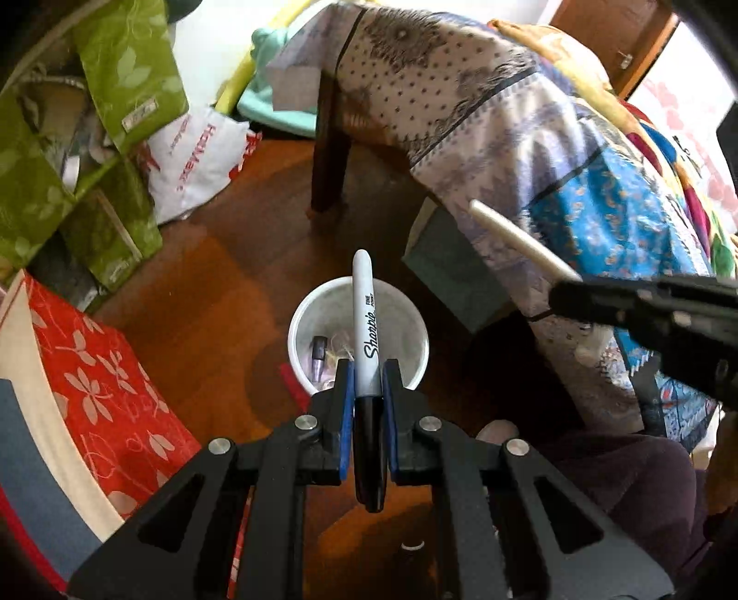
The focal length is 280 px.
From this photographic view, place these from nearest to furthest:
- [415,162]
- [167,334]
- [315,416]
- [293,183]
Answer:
[315,416] < [415,162] < [167,334] < [293,183]

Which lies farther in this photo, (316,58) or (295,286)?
(295,286)

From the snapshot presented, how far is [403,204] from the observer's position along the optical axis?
0.72 m

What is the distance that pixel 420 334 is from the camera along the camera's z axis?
381 millimetres

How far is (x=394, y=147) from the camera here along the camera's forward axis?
320 mm

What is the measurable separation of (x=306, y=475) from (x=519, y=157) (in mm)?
287

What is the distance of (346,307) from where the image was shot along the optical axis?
0.46 m

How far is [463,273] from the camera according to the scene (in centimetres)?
54.7

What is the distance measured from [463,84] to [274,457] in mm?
328

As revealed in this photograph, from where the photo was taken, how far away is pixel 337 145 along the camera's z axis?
464 millimetres

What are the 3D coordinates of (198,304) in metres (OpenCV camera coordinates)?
(-0.360, 0.012, 0.516)

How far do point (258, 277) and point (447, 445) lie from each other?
568 mm

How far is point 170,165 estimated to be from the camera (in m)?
0.47

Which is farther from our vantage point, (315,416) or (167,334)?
(167,334)

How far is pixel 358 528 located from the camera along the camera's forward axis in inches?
16.39

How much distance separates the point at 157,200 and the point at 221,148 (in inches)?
7.91

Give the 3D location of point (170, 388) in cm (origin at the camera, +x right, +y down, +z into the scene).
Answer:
(-39.8, 17.9, 43.9)
